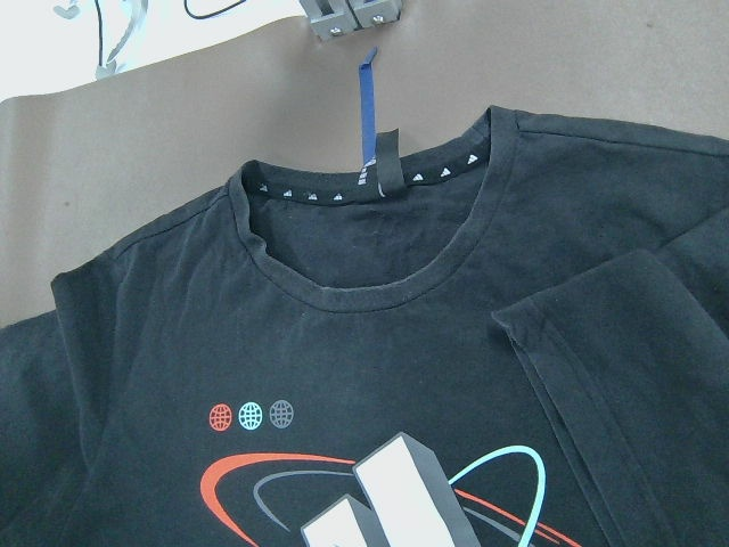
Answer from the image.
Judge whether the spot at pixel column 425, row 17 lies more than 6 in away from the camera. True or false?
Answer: true
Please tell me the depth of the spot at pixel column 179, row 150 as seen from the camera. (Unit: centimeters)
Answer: 42.8
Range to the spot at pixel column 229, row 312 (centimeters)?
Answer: 37.3
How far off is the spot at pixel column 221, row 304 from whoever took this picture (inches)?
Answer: 14.8
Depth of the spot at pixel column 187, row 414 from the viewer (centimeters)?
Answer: 36.7
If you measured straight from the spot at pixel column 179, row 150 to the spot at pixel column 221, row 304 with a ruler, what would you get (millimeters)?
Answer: 141
